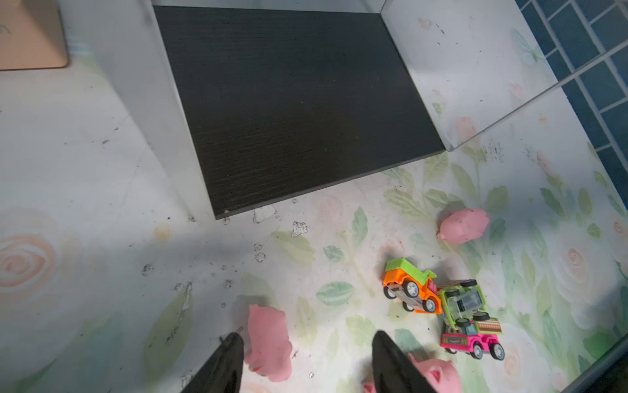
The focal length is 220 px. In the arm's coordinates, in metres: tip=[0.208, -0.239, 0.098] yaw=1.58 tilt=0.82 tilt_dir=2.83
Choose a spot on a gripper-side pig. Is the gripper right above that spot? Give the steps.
Gripper-side pig: at (268, 340)
Where the gripper would land: (277, 315)
Gap right in the image ≈ -0.006 m
Gap up in the image ≈ -0.013 m
Image right, in the arm's axes = (cos(yaw), sin(yaw)) = (cos(1.58), sin(1.58)) = (-0.009, 1.000)
Image up, in the arm's axes = (-sin(yaw), cos(yaw)) = (-1.000, -0.009)
Move = gap right × image right + gap up × image up = -0.006 × (-0.009, 1.000) + (-0.013) × (-1.000, -0.009) = (0.013, -0.006) m
New position = tip + move = (0.208, -0.239) + (0.013, -0.006) = (0.221, -0.245) m
Distance to move = √(0.013² + (-0.006)²) = 0.014 m
Lined up (within 0.02 m)? 0.014 < 0.02, so yes
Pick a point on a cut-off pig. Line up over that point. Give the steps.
Cut-off pig: at (438, 373)
Where the gripper would land: (277, 315)
Gap right in the image ≈ 0.128 m
Gap up in the image ≈ -0.044 m
Image right, in the arm's axes = (cos(yaw), sin(yaw)) = (cos(1.58), sin(1.58)) = (-0.009, 1.000)
Image up, in the arm's axes = (-sin(yaw), cos(yaw)) = (-1.000, -0.009)
Move = gap right × image right + gap up × image up = 0.128 × (-0.009, 1.000) + (-0.044) × (-1.000, -0.009) = (0.043, 0.128) m
New position = tip + move = (0.208, -0.239) + (0.043, 0.128) = (0.251, -0.111) m
Distance to move = √(0.043² + 0.128²) = 0.135 m
Already lined up (within 0.02 m)? 0.135 ≥ 0.02, so no
